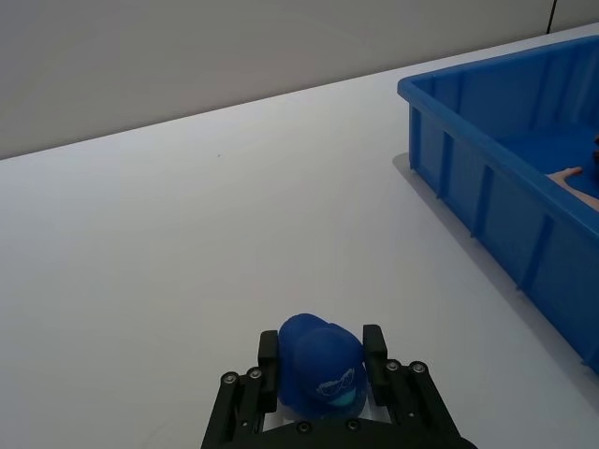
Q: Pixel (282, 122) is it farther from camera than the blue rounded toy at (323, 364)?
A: Yes.
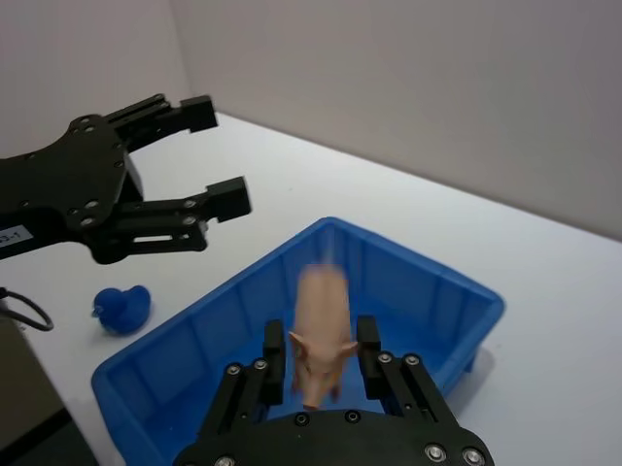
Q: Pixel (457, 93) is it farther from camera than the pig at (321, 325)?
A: Yes.
